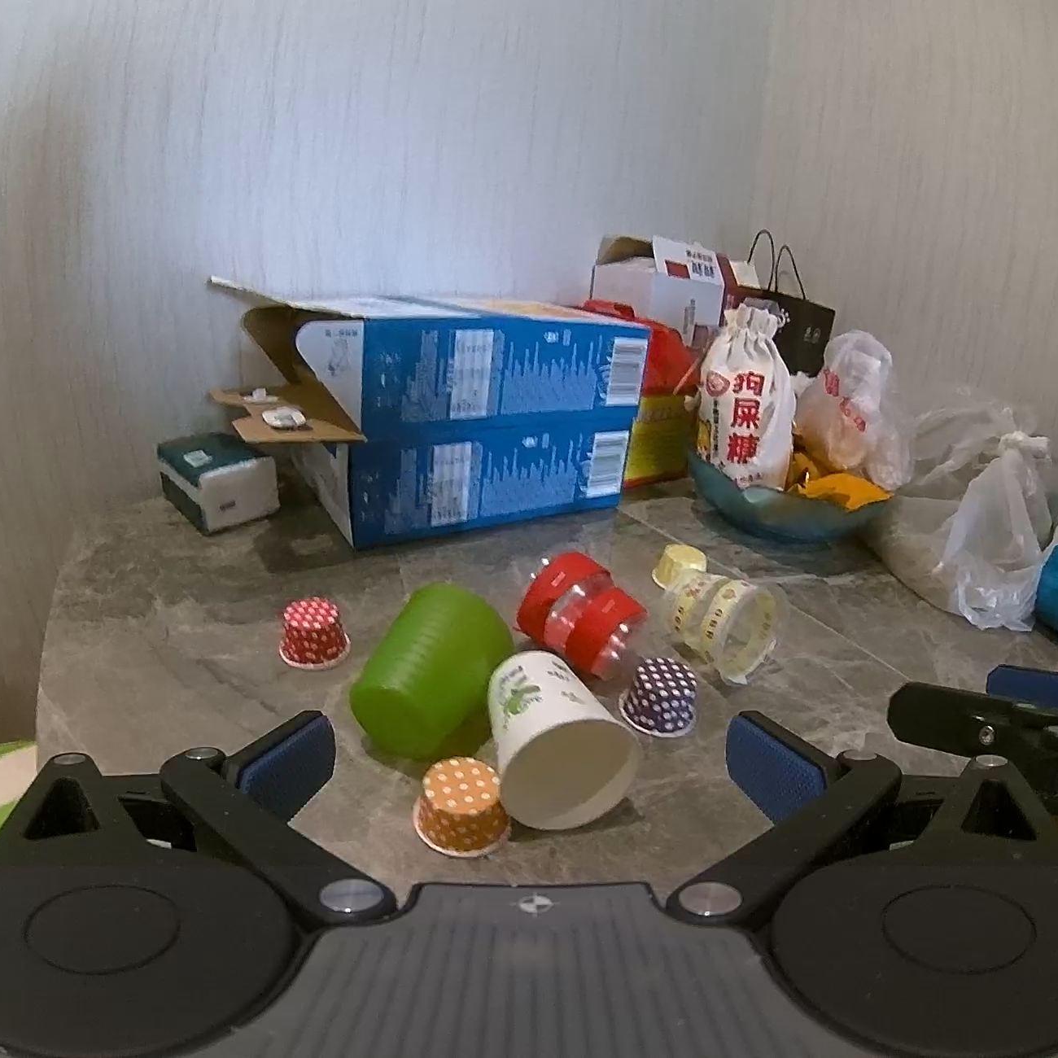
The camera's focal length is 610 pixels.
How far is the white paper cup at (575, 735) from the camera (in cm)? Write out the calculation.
Physical size ≈ 6.4 cm
Opposite edges: (495, 748), (628, 728)
Size in pixels = √((628 − 495)² + (748 − 728)²) = 134 px
Distance = focal length × physical size / size in pixels = 610 × 6.4 / 134 = 29.1 cm
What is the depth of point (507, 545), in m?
0.573
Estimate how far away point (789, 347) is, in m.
0.915
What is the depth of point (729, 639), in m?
0.410
